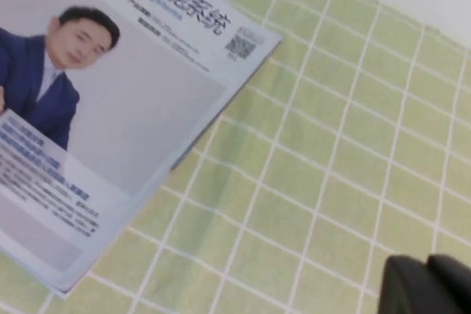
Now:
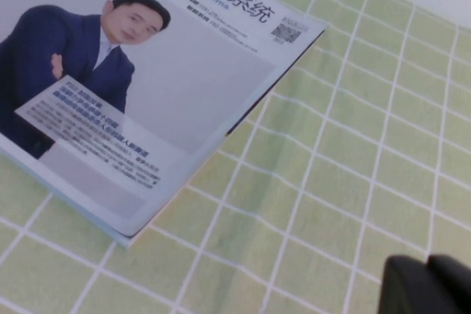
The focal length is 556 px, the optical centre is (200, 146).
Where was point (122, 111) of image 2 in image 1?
[65, 149]
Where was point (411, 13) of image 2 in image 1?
[376, 13]
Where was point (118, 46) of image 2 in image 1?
[63, 72]
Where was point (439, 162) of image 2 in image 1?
[385, 188]
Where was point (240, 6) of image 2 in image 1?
[195, 16]
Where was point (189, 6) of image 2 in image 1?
[140, 19]
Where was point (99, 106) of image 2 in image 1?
[41, 143]
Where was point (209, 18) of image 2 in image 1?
[160, 33]
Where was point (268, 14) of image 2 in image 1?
[223, 24]
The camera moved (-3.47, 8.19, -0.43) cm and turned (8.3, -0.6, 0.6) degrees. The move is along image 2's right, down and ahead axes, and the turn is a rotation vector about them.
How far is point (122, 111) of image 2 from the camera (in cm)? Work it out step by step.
Same point in image 1: (65, 149)
Lens distortion: small
Corrected for the turn = (65, 149) rotated by (-8.3, 0.6, -0.6) degrees = (70, 231)
Disparity in y = 231 - 111 = 120 px
Pixels from centre = 231 - 146 = 85 px
Depth = (focal length * move down - pixels from centre * move ahead) / disparity = (556 * 8.19 - 85 * (-0.43)) / 120 = (4553.64 - (-36.55)) / 120 = 4590.19 / 120 = 38.3 cm
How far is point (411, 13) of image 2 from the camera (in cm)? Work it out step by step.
Same point in image 1: (376, 13)
Lens distortion: small
Corrected for the turn = (376, 13) rotated by (-8.3, 0.6, -0.6) degrees = (377, 94)
Disparity in y = 94 - 13 = 81 px
Pixels from centre = 94 - 146 = -52 px
Depth = (focal length * move down - pixels from centre * move ahead) / disparity = (556 * 8.19 - (-52) * (-0.43)) / 81 = (4553.64 - 22.36) / 81 = 4531.28 / 81 = 55.9 cm
